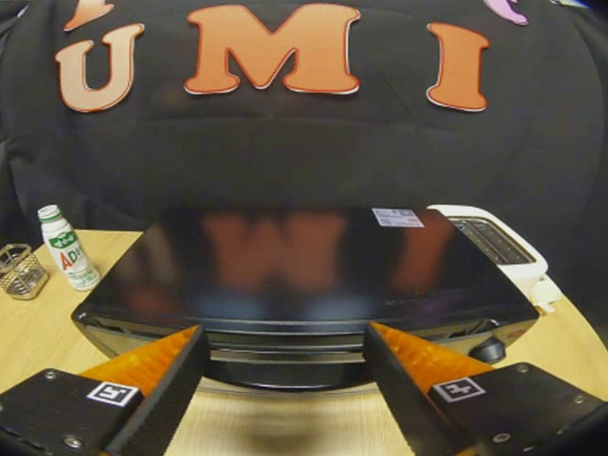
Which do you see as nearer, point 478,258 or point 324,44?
point 478,258

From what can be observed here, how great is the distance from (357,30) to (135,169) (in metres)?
0.703

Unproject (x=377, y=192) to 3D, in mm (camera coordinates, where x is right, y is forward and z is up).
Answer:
(191, 757, 105)

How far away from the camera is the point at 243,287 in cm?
22.2

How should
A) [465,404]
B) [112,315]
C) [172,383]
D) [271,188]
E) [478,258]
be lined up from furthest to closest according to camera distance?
[271,188], [478,258], [112,315], [172,383], [465,404]

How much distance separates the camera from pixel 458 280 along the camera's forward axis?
234 millimetres

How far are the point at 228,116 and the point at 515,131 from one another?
0.761m

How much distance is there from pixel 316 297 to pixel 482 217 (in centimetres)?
45.6

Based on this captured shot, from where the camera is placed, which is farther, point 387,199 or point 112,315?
point 387,199

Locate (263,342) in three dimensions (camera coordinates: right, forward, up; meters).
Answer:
(-0.025, 0.181, -0.085)

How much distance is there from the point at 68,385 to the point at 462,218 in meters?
0.591

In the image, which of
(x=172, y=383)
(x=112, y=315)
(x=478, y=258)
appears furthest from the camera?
(x=478, y=258)

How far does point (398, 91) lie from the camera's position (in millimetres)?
609

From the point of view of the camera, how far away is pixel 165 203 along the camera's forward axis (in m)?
0.789

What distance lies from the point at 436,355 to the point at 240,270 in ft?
0.568

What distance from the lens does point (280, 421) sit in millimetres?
265

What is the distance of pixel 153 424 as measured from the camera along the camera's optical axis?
6.9 centimetres

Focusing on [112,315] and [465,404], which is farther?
[112,315]

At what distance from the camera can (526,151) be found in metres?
0.664

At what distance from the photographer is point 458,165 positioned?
2.317 ft

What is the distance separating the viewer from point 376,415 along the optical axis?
272 mm

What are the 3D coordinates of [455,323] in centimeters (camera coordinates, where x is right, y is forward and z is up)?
(10.9, 18.6, -7.7)

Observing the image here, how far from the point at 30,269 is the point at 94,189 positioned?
41.9cm
